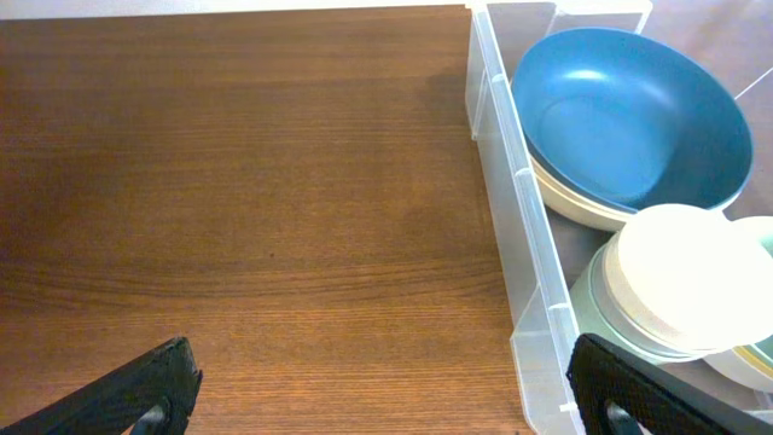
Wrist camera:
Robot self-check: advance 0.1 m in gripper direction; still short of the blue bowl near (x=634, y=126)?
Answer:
Yep
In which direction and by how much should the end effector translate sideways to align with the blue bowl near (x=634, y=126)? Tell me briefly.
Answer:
0.244 m right to line up with the blue bowl near (x=634, y=126).
